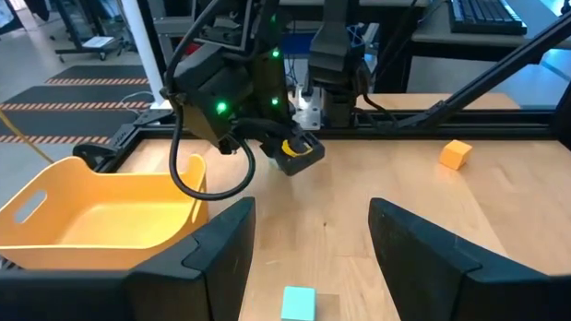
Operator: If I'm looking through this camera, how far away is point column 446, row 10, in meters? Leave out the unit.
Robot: 0.924
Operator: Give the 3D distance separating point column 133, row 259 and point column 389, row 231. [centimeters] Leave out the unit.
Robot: 26.6
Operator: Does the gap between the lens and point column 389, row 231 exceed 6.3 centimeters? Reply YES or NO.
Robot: YES.
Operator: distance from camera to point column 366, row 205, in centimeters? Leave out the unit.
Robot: 39.6
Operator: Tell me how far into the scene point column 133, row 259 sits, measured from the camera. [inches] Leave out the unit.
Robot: 10.9
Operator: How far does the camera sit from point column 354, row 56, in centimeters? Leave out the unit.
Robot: 43.8
